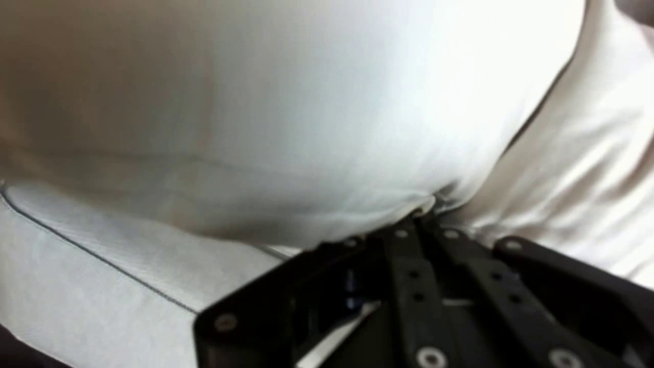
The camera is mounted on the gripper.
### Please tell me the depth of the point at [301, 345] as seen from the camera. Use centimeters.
10.1

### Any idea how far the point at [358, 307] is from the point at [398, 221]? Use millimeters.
34

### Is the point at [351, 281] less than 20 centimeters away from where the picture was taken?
yes

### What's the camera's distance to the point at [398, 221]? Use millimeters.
137

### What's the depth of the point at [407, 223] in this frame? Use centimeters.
13.8

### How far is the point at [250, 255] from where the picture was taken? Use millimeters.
425

